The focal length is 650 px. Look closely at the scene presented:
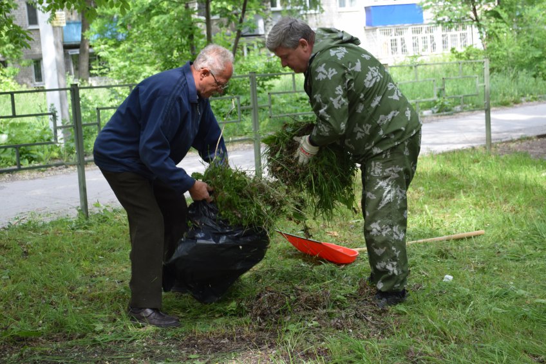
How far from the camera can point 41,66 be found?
30.4 m

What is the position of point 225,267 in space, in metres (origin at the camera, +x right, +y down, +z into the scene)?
(-0.29, 0.51, 3.89)

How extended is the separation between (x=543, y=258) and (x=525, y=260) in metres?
0.12

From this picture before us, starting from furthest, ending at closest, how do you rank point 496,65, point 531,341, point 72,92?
point 496,65 > point 72,92 > point 531,341

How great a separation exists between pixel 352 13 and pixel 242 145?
2330 cm

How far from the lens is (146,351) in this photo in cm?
346

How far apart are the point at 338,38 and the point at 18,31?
422cm

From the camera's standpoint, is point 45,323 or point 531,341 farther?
point 45,323

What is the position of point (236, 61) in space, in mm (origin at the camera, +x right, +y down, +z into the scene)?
(-779, -2586, 13961)

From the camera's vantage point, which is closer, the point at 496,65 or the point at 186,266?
the point at 186,266

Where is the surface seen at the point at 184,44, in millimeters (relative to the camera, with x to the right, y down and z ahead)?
(-1578, -2462, 11617)

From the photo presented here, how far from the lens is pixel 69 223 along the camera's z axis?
259 inches

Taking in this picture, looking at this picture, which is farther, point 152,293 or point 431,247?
point 431,247

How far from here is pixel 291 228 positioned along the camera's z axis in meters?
5.90

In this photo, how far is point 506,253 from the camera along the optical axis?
4969 millimetres

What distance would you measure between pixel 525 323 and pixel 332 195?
4.53 feet

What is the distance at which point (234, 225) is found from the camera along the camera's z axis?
3.82m

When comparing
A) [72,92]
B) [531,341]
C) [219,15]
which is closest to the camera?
[531,341]

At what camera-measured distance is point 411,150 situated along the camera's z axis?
3.90 m

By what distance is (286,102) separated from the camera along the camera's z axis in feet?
32.2

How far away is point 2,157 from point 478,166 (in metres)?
6.71

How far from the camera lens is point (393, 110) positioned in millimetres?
3805

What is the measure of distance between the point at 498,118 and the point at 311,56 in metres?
11.6
